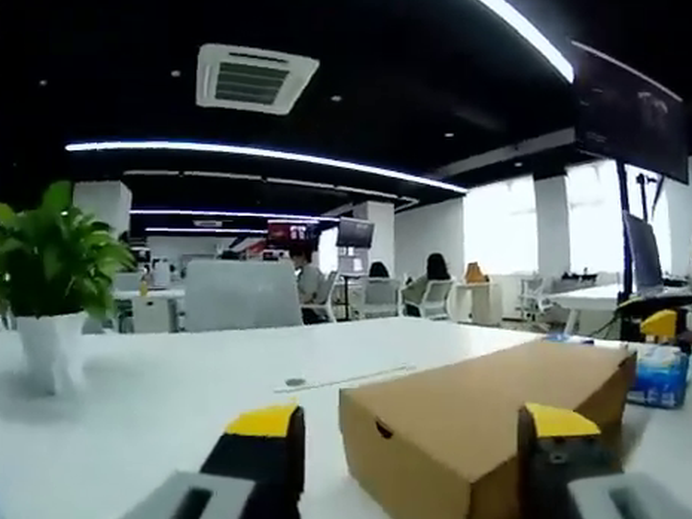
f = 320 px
the depth at the point at (203, 223)?
~6.00 m.
How far is the point at (409, 76) from where the picture was taken?
~2.66 m.
Tell me the distance from the viewpoint to the point at (198, 173).
~4.84 m.
How far from the camera would you say the point at (485, 133) is?
~3.80 m.
Depth reading at the point at (603, 103)?
~0.60 m.
